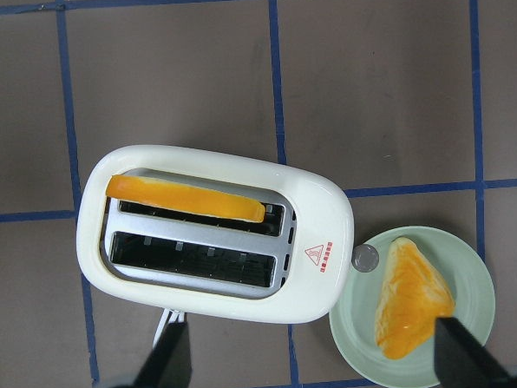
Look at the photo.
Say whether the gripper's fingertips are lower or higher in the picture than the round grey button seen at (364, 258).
lower
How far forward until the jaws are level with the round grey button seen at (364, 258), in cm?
18.5
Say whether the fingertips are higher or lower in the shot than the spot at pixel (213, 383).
higher
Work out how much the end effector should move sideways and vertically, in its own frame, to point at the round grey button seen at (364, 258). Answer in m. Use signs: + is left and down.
-0.061, 0.024
